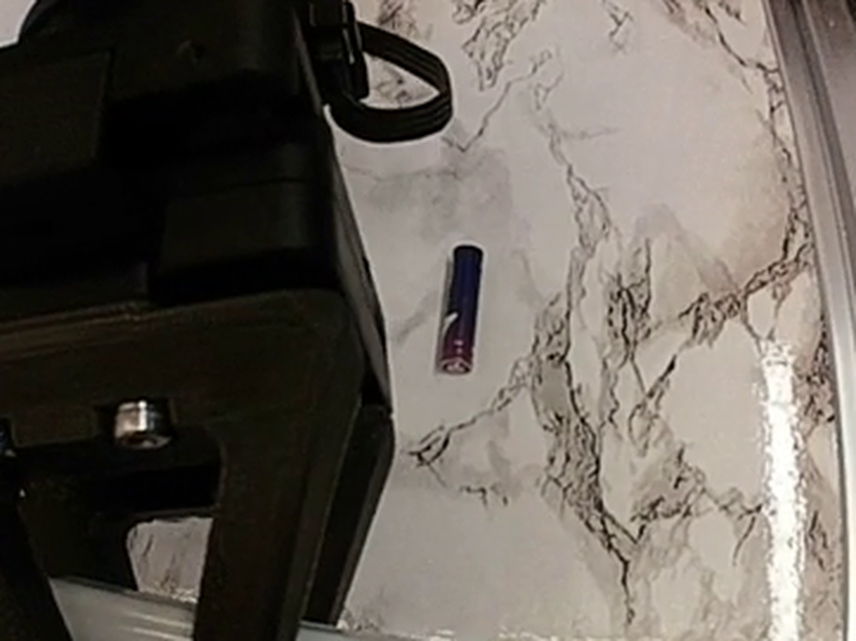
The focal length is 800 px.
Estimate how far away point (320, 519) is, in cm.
9.2
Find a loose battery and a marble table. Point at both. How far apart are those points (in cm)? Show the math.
Loose battery: at (459, 306), depth ~ 25.5 cm
Marble table: at (660, 412), depth ~ 23.9 cm
Gap in the image plane ~ 7.0 cm
Depth gap = 25.5 - 23.9 = 1.6 cm
Total distance = sqrt(gap in the image plane**2 + depth gap**2) = sqrt(7.0**2 + 1.6**2) = 7.2 cm
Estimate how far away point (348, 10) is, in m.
0.138
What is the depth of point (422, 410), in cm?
25.3
